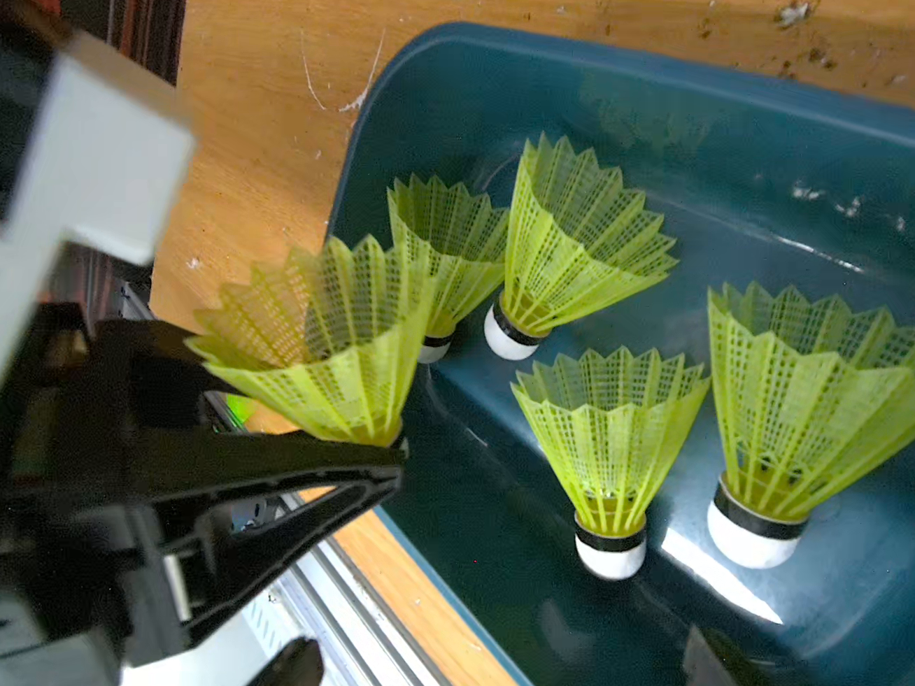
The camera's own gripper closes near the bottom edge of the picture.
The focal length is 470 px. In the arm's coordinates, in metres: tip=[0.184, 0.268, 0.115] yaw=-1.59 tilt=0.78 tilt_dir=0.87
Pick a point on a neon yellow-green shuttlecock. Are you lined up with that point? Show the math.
Neon yellow-green shuttlecock: pixel (332, 302)
Going straight down, the gripper lands at: (643, 548)
Gap right in the picture ≈ -0.082 m
Gap up in the picture ≈ 0.079 m
Picture right, in the arm's axes = (cos(yaw), sin(yaw)) = (cos(-1.59), sin(-1.59)) = (-0.019, -1.000)
Picture up, in the arm's axes = (-sin(yaw), cos(yaw)) = (1.000, -0.019)
Move = gap right × picture right + gap up × picture up = -0.082 × (-0.019, -1.000) + 0.079 × (1.000, -0.019) = (0.081, 0.080) m
Goal = tip + move = (0.184, 0.268) + (0.081, 0.080) = (0.265, 0.348) m
Distance to move = √(0.081² + 0.080²) = 0.114 m
Lined up (within 0.02 m)? 0.114 ≥ 0.02, so no
